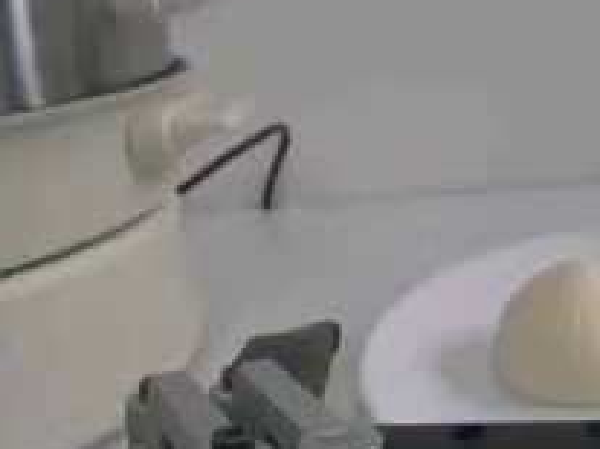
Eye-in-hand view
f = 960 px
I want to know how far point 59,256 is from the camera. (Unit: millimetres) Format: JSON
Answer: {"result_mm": 400}
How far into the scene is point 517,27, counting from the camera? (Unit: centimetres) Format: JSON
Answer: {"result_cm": 71.3}
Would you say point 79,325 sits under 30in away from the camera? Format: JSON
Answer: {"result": true}
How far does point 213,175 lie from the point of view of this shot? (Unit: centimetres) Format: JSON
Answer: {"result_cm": 76.4}
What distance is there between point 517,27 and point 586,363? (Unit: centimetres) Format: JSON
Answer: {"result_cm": 39.5}
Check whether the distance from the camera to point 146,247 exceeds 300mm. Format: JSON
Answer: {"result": true}
